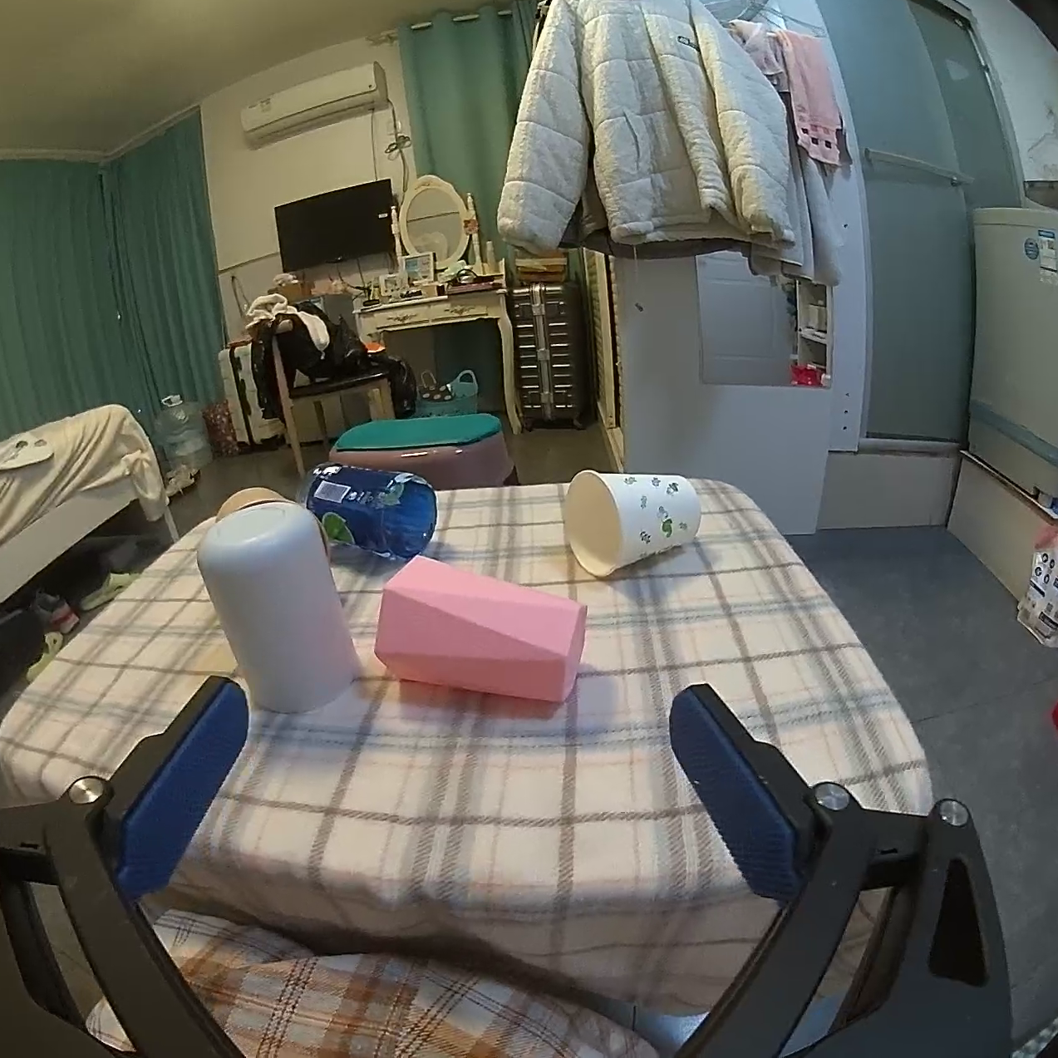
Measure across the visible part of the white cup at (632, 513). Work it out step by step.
True size ≈ 5.9 cm
Edges: (632, 474), (632, 562)
Apparent size = 562 - 474 = 88 px
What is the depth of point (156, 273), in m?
2.831
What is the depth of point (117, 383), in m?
2.991
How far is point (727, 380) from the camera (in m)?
1.158
